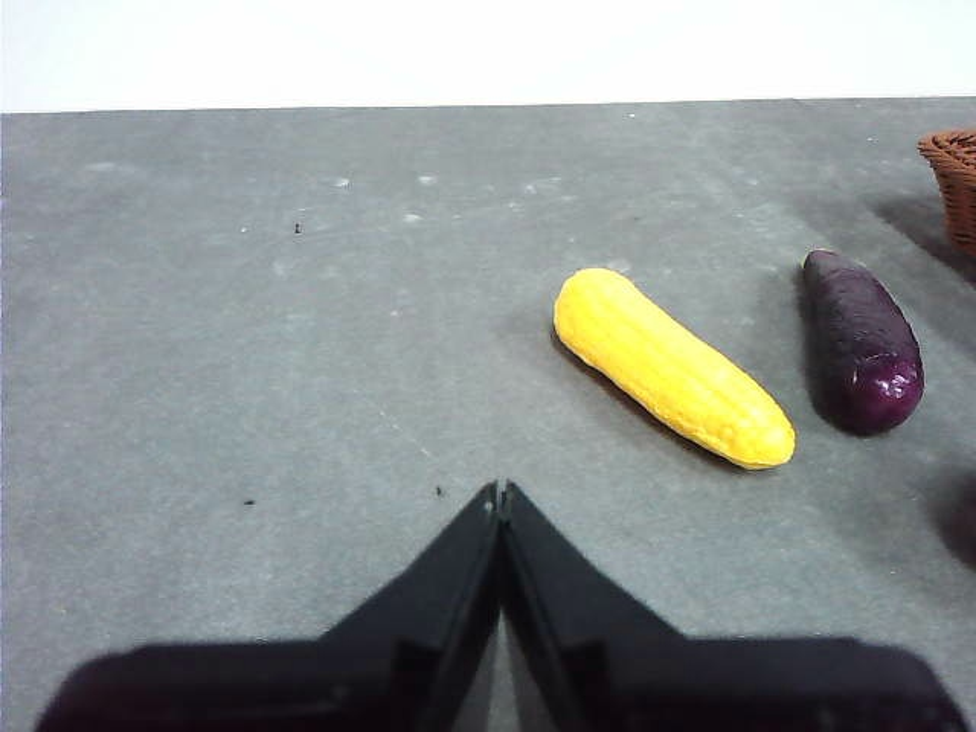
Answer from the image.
Operator: left shift needed to align gripper with the long corn cob?
Robot: No.
Operator: Along the direction of approach, how far does the dark purple eggplant lie ahead of the tips, in centimetres?
Robot: 18.2 cm.
Operator: how far till the fingertips are even with the long corn cob
Answer in centimetres.
Robot: 15.8 cm.
Operator: By how much, and which way, is the dark purple eggplant off to the side of the gripper, in centimetres?
Robot: 16.4 cm to the right.
